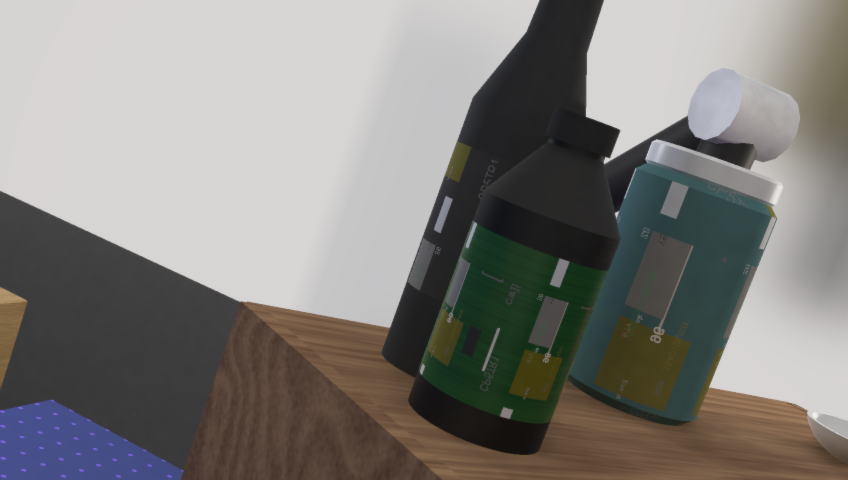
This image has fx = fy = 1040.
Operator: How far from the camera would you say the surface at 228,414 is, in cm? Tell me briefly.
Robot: Roughly 51.9 centimetres from the viewpoint.
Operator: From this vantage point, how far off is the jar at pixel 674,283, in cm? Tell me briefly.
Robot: I'd estimate 57.8 centimetres.
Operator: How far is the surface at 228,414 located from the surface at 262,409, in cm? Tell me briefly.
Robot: approx 3.3 centimetres
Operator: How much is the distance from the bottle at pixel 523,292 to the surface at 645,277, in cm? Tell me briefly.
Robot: Somewhere around 17.6 centimetres.
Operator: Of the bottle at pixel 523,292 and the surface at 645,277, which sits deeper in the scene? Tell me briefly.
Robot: the surface at 645,277
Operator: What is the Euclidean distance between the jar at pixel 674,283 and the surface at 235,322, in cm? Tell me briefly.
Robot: Around 24.2 centimetres.
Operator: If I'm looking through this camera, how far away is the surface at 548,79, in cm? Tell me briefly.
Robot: Its depth is about 49.4 centimetres.
